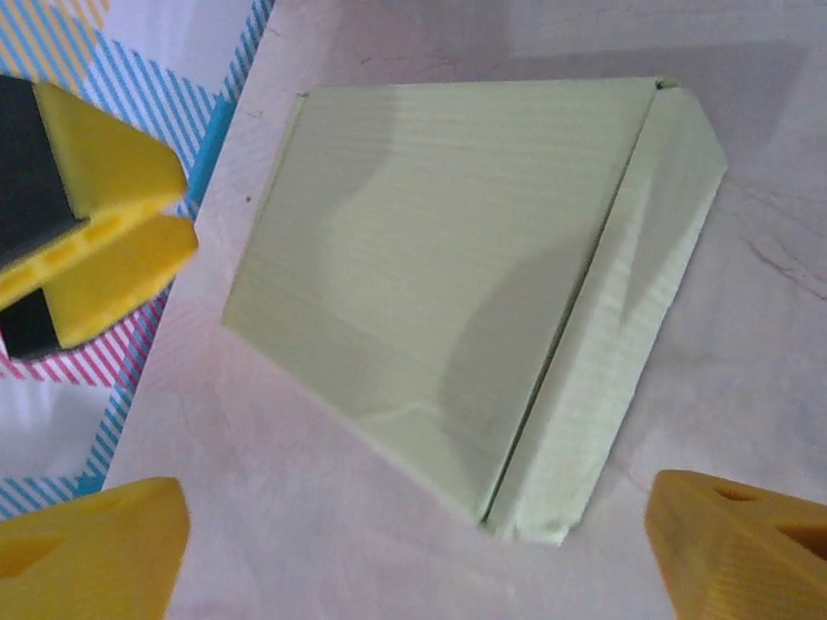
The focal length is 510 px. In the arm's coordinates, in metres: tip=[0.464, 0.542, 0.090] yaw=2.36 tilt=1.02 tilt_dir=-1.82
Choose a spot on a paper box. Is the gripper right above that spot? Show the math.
Paper box: pixel (469, 251)
Spot straight below the gripper: (487, 503)
Error right in the image ~ 0.001 m
Error up in the image ~ 0.060 m
Image right, in the arm's axes = (cos(yaw), sin(yaw)) = (cos(2.36), sin(2.36)) = (-0.710, 0.704)
Image up, in the arm's axes = (-sin(yaw), cos(yaw)) = (-0.704, -0.710)
Move = error right * image right + error up * image up = 0.001 * (-0.710, 0.704) + 0.060 * (-0.704, -0.710) = (-0.043, -0.042) m
Goal = tip + move = (0.464, 0.542) + (-0.043, -0.042) = (0.421, 0.500) m
Length of the move = sqrt((-0.043)**2 + (-0.042)**2) = 0.060 m
Lined up (within 0.02 m)? 0.060 >= 0.02, so no
